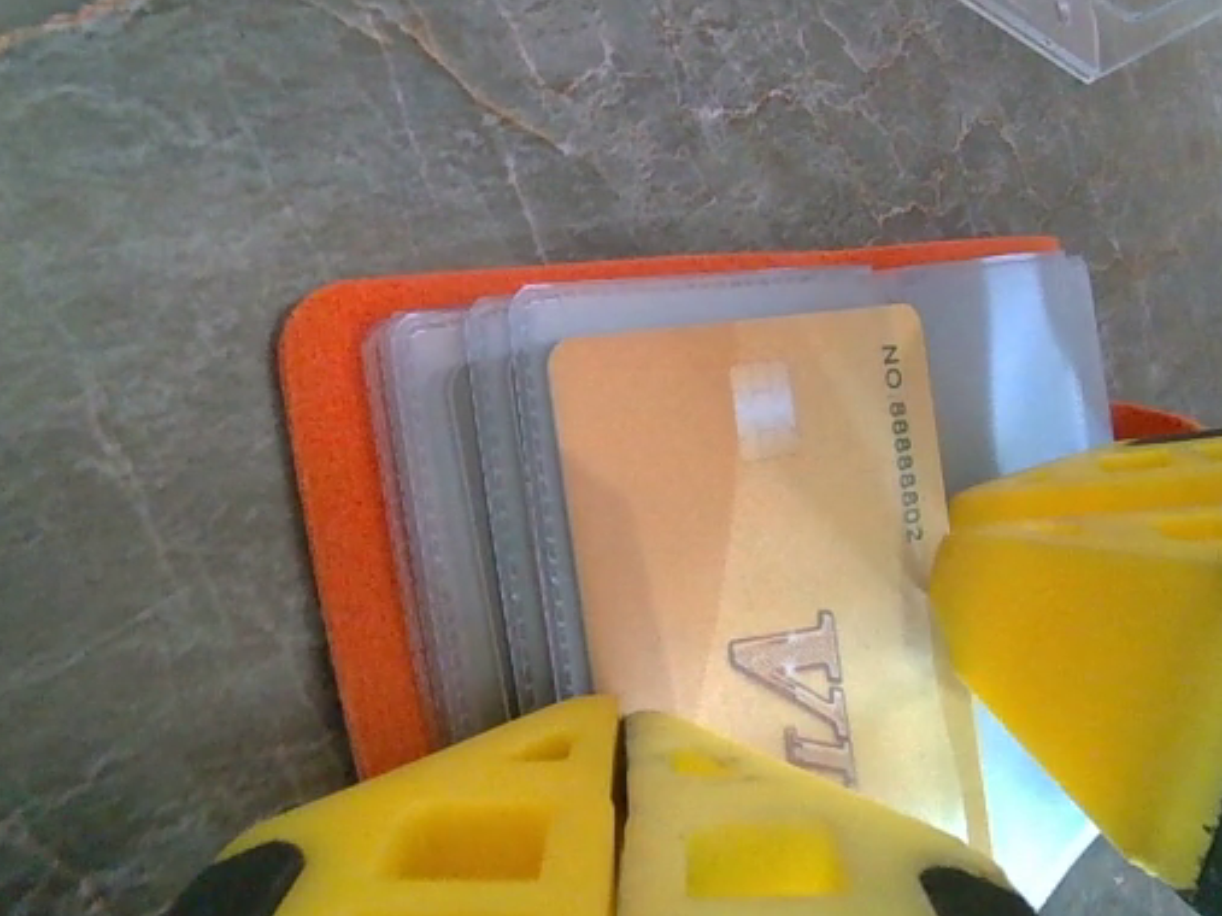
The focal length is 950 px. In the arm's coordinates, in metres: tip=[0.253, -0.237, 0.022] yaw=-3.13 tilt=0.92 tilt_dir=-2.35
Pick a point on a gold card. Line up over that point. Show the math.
Gold card: pixel (743, 536)
Spot straight below the gripper: (546, 749)
Offset right in the picture ~ 0.016 m
Offset up in the picture ~ 0.023 m
Picture right, in the arm's axes = (cos(yaw), sin(yaw)) = (cos(-3.13), sin(-3.13)) = (-1.000, -0.012)
Picture up, in the arm's axes = (-sin(yaw), cos(yaw)) = (0.012, -1.000)
Move = offset right * picture right + offset up * picture up = 0.016 * (-1.000, -0.012) + 0.023 * (0.012, -1.000) = (-0.016, -0.023) m
Goal = tip + move = (0.253, -0.237) + (-0.016, -0.023) = (0.237, -0.260) m
Distance to move = sqrt((-0.016)**2 + (-0.023)**2) = 0.028 m
Lined up before moving (within 0.02 m)? 0.028 >= 0.02, so no
